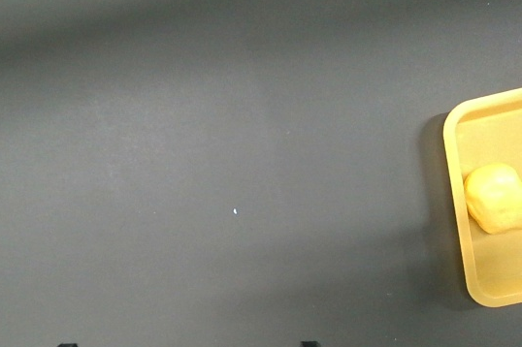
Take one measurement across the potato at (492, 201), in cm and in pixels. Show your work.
Physical size ≈ 8.8 cm
Opposite edges: (492, 163), (492, 234)
Apparent size = 234 − 163 = 71 px
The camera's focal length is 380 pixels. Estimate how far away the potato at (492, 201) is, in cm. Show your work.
Depth = focal length × physical size ÷ apparent size = 380 × 8.8 ÷ 71 = 47.1 cm
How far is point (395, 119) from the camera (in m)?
0.48
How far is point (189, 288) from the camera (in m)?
0.52
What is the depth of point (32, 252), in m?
0.52
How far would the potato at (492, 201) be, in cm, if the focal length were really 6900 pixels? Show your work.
Depth = focal length × physical size ÷ apparent size = 6900 × 8.8 ÷ 71 = 855.2 cm
